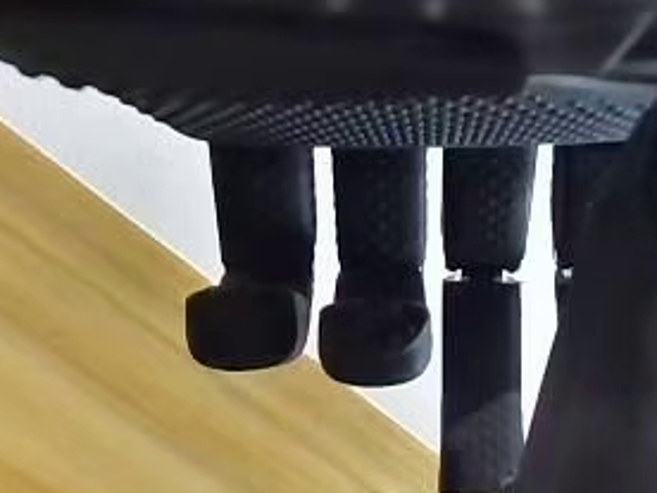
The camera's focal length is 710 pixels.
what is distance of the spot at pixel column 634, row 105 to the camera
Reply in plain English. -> The spot at pixel column 634, row 105 is at a depth of 6.1 cm.
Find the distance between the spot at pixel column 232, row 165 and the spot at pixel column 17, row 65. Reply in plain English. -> The estimated distance from the spot at pixel column 17, row 65 to the spot at pixel column 232, row 165 is 5.2 cm.
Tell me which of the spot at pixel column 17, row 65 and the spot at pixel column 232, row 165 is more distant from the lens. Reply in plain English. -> Of the spot at pixel column 17, row 65 and the spot at pixel column 232, row 165, the camera is farther from the spot at pixel column 232, row 165.
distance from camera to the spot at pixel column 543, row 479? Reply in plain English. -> The distance between the lens and the spot at pixel column 543, row 479 is 6.1 cm.
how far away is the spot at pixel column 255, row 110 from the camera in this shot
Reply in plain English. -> The depth of the spot at pixel column 255, row 110 is 8.1 cm.
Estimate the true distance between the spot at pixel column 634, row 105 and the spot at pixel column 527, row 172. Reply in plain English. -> The distance from the spot at pixel column 634, row 105 to the spot at pixel column 527, row 172 is 5.3 cm.
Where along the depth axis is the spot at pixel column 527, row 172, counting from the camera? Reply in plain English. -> The z-distance from the camera to the spot at pixel column 527, row 172 is 11.3 cm.
